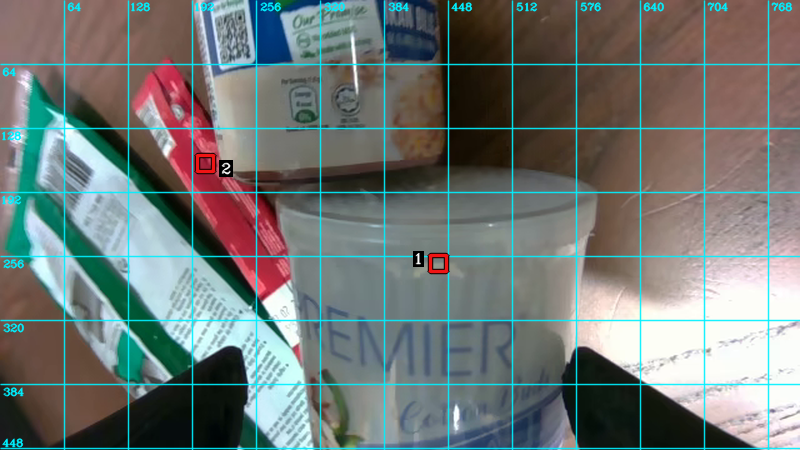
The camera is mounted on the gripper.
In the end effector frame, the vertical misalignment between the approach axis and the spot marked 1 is 3.2cm up.
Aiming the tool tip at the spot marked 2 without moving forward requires 9.0cm to the left and 1.6cm up.
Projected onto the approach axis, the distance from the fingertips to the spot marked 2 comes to 10.8cm.
